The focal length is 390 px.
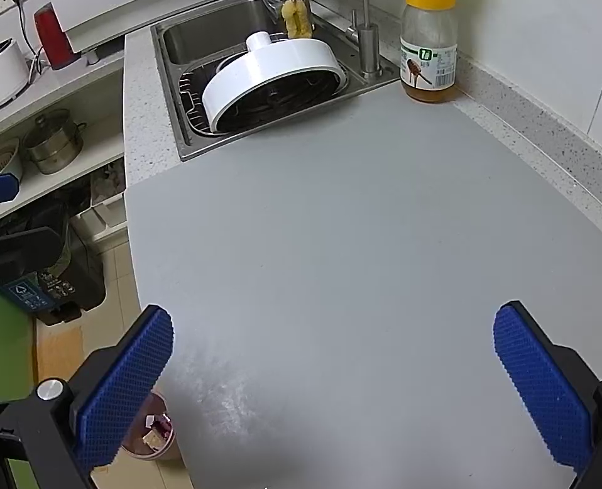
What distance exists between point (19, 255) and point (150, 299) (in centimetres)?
28.5

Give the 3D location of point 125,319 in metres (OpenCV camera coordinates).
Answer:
(-0.684, 0.305, 1.381)

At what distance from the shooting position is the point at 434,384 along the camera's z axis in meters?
0.308

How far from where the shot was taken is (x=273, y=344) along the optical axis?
35.6 centimetres

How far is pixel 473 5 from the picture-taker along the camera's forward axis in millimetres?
437

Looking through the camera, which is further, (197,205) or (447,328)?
(197,205)

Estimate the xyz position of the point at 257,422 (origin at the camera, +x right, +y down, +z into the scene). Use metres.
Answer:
(-0.040, 0.157, 0.314)

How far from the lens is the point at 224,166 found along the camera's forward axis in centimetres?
51.9

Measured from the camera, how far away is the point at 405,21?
468 mm

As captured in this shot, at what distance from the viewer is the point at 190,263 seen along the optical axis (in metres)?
0.429

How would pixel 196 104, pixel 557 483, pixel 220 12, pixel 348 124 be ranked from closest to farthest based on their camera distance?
pixel 557 483 → pixel 348 124 → pixel 196 104 → pixel 220 12

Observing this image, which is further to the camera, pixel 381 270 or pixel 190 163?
pixel 190 163

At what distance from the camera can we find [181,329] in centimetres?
37.8

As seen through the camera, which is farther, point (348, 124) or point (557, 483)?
point (348, 124)

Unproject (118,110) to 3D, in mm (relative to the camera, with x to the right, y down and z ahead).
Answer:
(-795, -547, 1455)

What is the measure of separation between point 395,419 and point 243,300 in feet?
0.617

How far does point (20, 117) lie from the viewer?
99.5cm

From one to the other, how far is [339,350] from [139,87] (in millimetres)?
695

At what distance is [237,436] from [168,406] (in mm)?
74

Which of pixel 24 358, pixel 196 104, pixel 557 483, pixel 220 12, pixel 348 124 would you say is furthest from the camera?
pixel 24 358

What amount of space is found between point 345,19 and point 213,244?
2.166ft

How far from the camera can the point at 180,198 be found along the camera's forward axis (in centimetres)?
49.4

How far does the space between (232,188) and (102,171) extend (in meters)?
1.365
